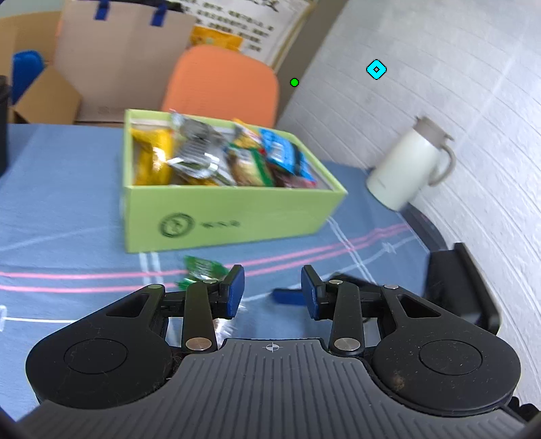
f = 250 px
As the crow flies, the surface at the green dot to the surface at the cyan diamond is 46 centimetres.
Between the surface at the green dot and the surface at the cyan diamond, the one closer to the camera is the surface at the cyan diamond.
